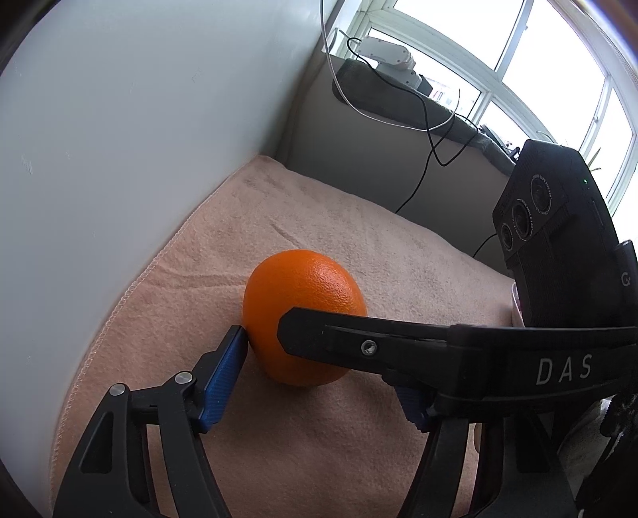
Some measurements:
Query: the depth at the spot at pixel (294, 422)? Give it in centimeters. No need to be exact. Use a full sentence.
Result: From the look of it, the spot at pixel (294, 422) is 11 centimeters from the camera.
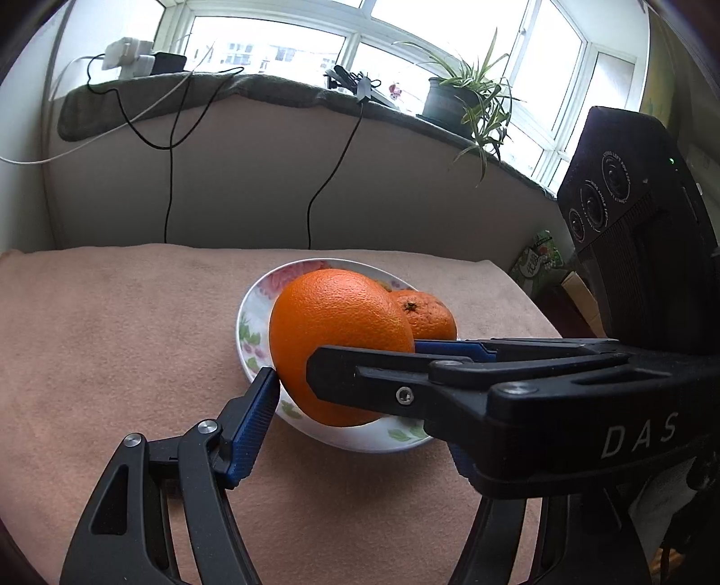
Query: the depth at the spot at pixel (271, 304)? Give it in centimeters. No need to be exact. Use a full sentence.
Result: From the look of it, the spot at pixel (271, 304) is 21 centimeters from the camera.
